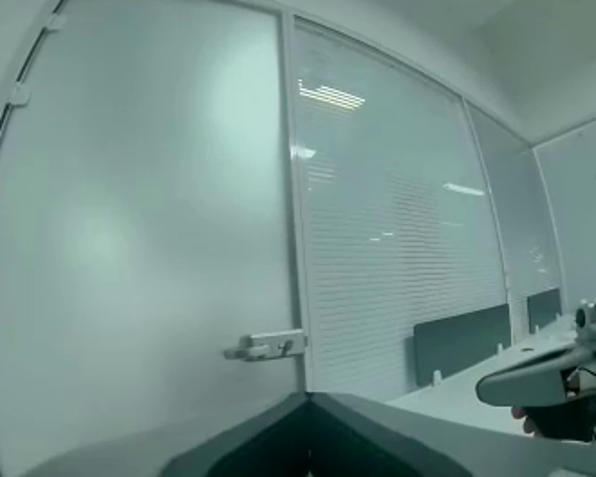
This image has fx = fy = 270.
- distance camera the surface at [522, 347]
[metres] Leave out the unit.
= 1.050
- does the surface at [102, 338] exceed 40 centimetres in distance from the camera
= yes
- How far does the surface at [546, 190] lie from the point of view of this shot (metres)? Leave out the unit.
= 1.849
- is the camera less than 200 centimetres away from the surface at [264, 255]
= yes
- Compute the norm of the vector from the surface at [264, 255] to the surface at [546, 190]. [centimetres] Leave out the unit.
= 255.6
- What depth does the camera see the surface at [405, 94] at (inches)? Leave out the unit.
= 48.0
